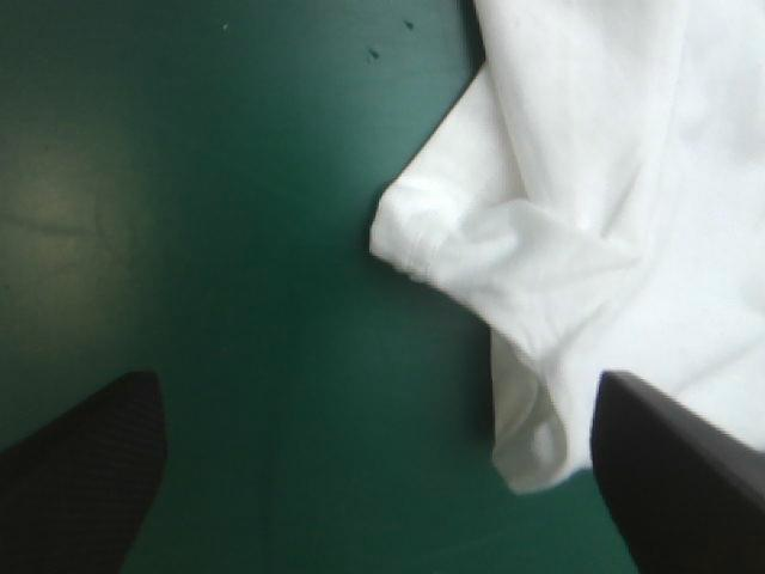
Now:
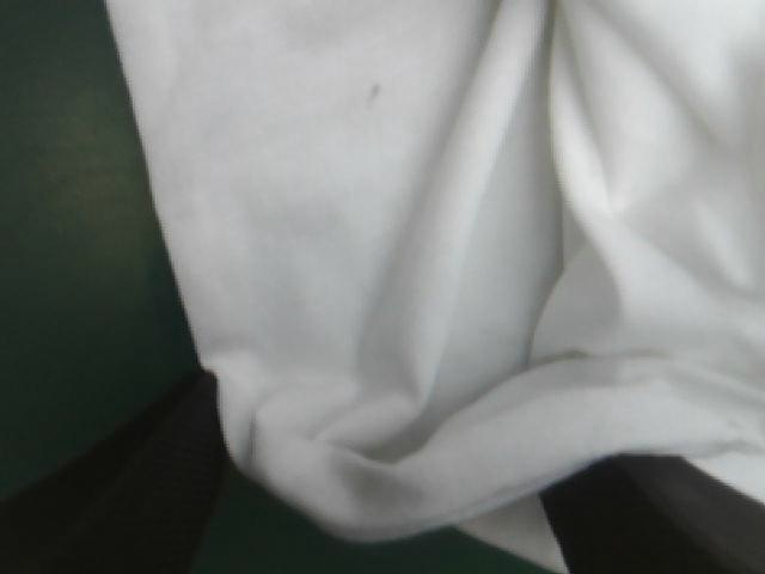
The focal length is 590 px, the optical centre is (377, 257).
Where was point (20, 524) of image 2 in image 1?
on the gripper
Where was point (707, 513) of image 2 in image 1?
on the gripper
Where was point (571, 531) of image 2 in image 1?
on the gripper
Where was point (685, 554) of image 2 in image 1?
on the gripper
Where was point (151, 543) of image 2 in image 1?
on the gripper
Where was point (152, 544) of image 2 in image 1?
on the gripper
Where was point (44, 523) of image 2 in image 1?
on the gripper
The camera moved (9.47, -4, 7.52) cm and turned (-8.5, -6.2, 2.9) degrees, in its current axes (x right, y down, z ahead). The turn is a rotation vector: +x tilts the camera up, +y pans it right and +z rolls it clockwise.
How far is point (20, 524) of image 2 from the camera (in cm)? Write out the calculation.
Match in image 1: it moves with the camera, so can't triangulate
Depth by eye ≈ 6.7 cm
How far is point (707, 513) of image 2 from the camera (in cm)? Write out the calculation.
Match in image 1: it moves with the camera, so can't triangulate
Depth by eye ≈ 7.0 cm
